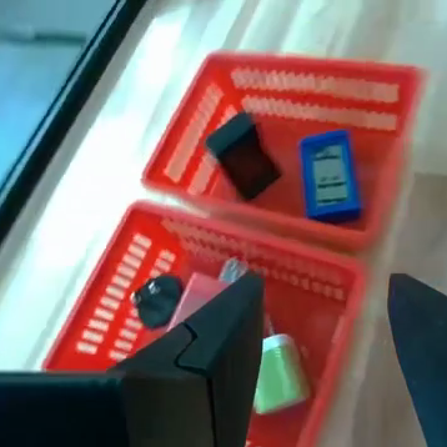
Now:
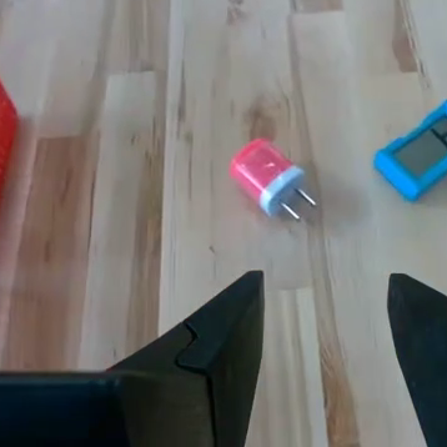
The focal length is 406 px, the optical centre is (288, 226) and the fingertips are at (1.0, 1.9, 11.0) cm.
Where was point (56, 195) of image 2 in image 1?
[428, 237]
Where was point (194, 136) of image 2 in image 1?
out of view
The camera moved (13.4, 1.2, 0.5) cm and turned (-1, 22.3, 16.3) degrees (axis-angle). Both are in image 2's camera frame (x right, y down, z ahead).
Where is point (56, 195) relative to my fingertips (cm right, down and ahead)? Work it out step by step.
In image 1: (428, 237)
Lens distortion: small
With the camera's turn undone = (428, 237) rotated by (1, -22.3, -16.3) degrees = (263, 214)
Shift in x = 263 - 56 = 207 px
Pixels from centre = 263 - 288 = -25 px
Depth = (focal length * move right - pixels from centre * move ahead) / shift = (406 * 13.4 - (-25) * 0.5) / 207 = (5440.4 - (-12.5)) / 207 = 5452.9 / 207 = 26.3 cm
Right of the camera ~ -15.2 cm
Down from the camera ~ -2.0 cm
Offset = (right, down, depth) - fingertips = (-15.2, -2.0, 26.3) - (1.0, 1.9, 11.0) = (-16.2, -3.9, 15.3) cm
Between the fingers? no
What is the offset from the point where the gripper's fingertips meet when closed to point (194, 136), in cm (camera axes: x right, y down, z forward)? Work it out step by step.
In image 1: out of view, so can't triangulate
Depth ~ 27.0 cm
Right of the camera = (x - centre x) * depth / focal length = (194 - 288) * 27.0 / 406 = -6.3 cm
Down from the camera = (y - centre y) * depth / focal length = (136 - 226) * 27.0 / 406 = -6.0 cm
Offset = (right, down, depth) - fingertips = (-6.3, -6.0, 27.0) - (1.0, 1.9, 11.0) = (-7.3, -7.9, 16.0) cm
Between the fingers? no
